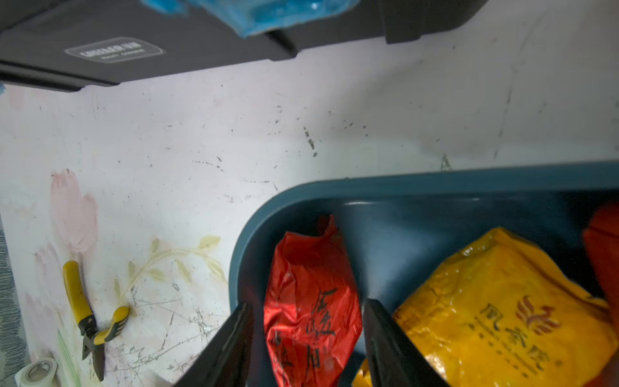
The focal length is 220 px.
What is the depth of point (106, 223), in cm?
25.4
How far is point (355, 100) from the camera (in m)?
0.131
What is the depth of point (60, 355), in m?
0.355
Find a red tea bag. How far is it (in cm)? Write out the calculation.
Position in the image: (312, 312)
Edges: (263, 311), (357, 297)
Apparent size = √((357 − 263)² + (311 − 297)²) = 95 px
Actual size ≈ 5.1 cm
Depth = focal length × actual size ÷ apparent size = 220 × 5.1 ÷ 95 = 11.8 cm
